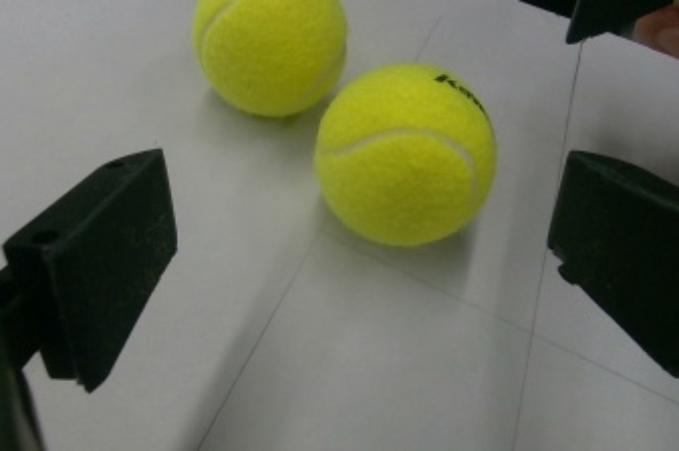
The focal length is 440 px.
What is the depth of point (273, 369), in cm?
14.7
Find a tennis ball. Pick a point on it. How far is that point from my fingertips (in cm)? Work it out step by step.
Where the fingertips would meet: pixel (353, 190), depth ≈ 10.8 cm
Tennis ball: pixel (403, 158), depth ≈ 13.5 cm
Ahead = object depth - fingertip depth = 13.5 - 10.8 = 2.7 cm
Right of the fingertips ≈ 1.7 cm
Down from the fingertips ≈ -1.1 cm
Distance = sqrt(ahead^2 + right^2 + down^2) = sqrt(2.7^2 + 1.7^2 + (-1.1)^2) = 3.4 cm
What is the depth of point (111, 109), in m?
0.199
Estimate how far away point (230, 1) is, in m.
0.163
